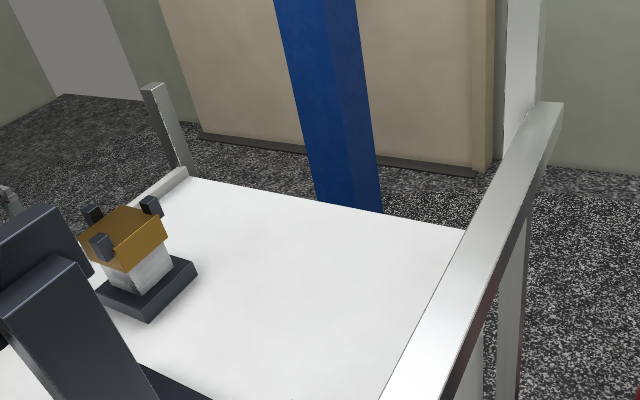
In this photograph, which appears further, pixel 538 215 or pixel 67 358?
pixel 538 215

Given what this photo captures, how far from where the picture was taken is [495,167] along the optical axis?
94.44 inches

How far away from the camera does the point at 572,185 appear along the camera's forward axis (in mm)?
2184

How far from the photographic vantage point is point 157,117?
100.5cm

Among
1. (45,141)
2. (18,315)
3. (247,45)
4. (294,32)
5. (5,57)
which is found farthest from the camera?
(5,57)

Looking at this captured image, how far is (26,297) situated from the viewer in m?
0.344

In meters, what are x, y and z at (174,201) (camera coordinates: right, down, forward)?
(-0.289, 0.003, 1.002)

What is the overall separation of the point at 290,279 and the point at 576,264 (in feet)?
4.706

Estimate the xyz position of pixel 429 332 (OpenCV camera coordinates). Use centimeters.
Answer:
(7.9, 9.5, 36.1)

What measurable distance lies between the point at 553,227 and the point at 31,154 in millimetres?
3363

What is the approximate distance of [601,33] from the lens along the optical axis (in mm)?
1921

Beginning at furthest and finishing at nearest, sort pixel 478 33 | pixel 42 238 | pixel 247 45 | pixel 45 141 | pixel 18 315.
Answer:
pixel 45 141
pixel 247 45
pixel 478 33
pixel 42 238
pixel 18 315

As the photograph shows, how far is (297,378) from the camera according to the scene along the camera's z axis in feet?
2.000

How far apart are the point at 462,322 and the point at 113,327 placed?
10.75 inches

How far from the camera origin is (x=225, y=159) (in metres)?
2.959

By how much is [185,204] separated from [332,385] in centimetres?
52.4

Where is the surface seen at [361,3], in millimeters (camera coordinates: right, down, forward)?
(183, -866, 2221)

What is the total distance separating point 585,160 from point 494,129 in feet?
1.353

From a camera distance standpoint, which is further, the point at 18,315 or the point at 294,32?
the point at 294,32

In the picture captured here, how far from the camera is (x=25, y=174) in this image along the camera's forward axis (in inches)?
129.39

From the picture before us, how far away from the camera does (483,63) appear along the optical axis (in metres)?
2.075

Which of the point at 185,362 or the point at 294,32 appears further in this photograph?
the point at 294,32

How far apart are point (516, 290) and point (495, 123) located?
5.653ft
